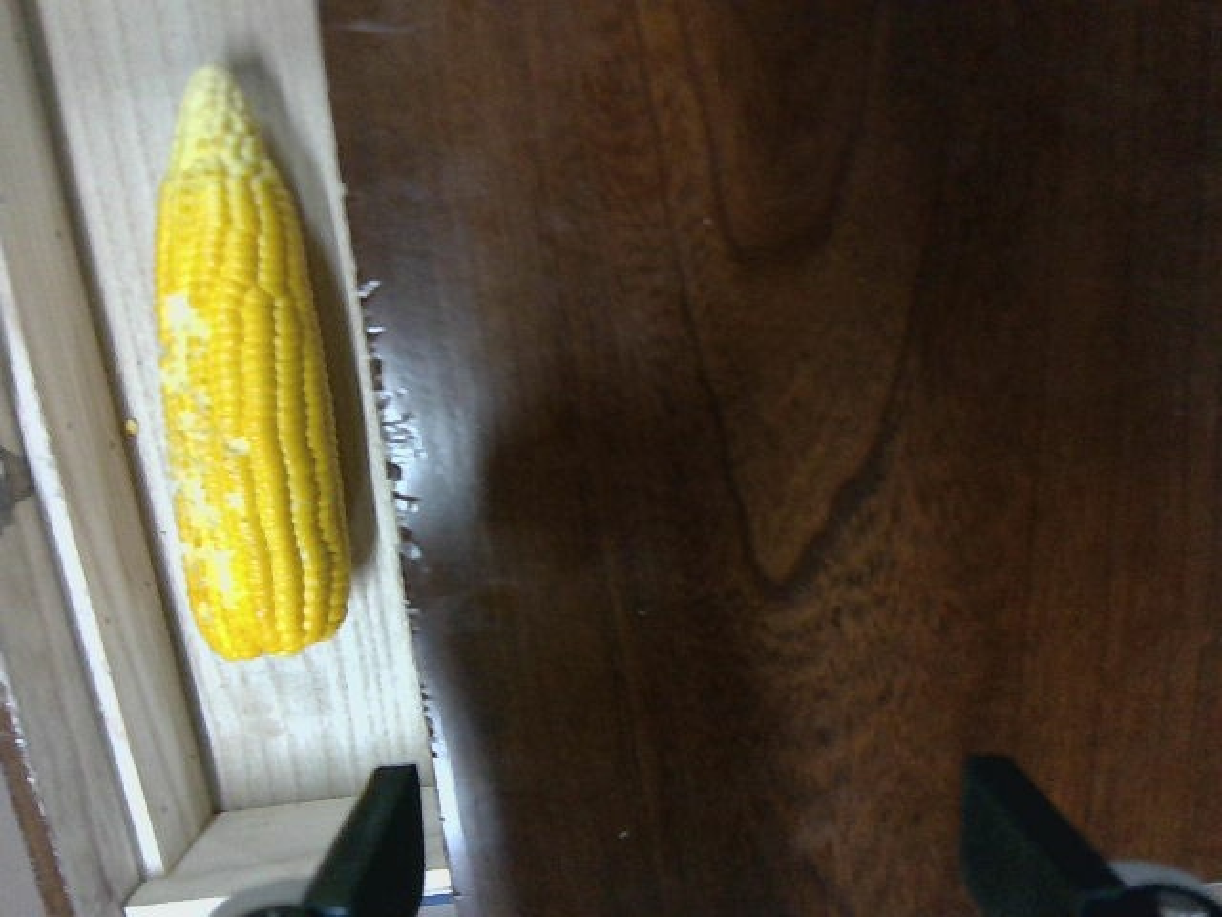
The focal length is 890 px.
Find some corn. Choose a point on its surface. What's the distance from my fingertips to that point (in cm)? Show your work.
Where the fingertips would meet: at (684, 779), depth ~ 16.0 cm
Corn: at (243, 373), depth ~ 26.1 cm
Ahead = object depth - fingertip depth = 26.1 - 16.0 = 10.1 cm
Right of the fingertips ~ -12.2 cm
Down from the fingertips ~ -8.4 cm
Total distance = sqrt(ahead**2 + right**2 + down**2) = sqrt(10.1**2 + (-12.2)**2 + (-8.4)**2) = 17.9 cm
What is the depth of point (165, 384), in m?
0.266
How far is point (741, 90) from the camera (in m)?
0.211
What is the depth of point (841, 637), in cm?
24.3
